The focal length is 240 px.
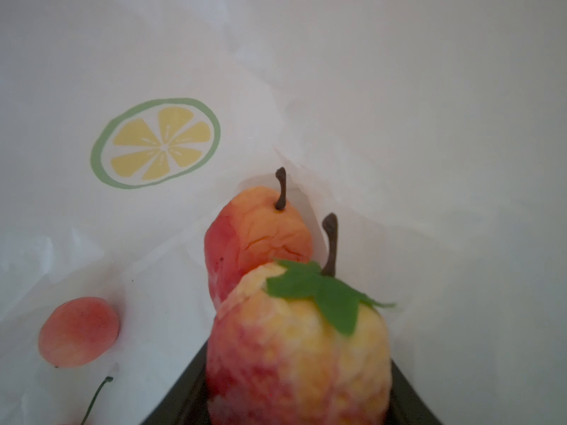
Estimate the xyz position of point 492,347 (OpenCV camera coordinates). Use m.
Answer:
(0.094, 0.057, 0.105)

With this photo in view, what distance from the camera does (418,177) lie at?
13.3cm

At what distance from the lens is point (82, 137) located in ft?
0.803

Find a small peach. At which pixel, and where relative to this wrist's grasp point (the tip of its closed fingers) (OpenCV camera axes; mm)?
(79, 330), offset (-122, 17, 50)

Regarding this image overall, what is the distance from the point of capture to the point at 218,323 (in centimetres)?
7.2

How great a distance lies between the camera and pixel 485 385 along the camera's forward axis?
103 millimetres

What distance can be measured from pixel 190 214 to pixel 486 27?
22.5cm

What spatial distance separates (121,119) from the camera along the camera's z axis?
0.231 m

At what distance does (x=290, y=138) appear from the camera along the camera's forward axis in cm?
16.6

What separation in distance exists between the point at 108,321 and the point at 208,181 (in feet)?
0.346

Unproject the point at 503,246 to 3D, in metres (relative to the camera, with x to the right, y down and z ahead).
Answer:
(0.107, 0.015, 0.112)

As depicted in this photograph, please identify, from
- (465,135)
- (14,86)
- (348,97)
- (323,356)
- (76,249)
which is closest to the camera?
(323,356)

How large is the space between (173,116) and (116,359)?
177 mm

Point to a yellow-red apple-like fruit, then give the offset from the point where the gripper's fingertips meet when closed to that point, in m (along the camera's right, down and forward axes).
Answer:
(296, 342), offset (0.002, -0.017, -0.034)

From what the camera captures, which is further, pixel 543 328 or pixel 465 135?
pixel 465 135

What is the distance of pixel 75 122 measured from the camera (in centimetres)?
25.6

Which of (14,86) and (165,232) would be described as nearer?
(165,232)

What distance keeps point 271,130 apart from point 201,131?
61 mm

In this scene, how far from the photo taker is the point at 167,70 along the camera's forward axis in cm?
22.9
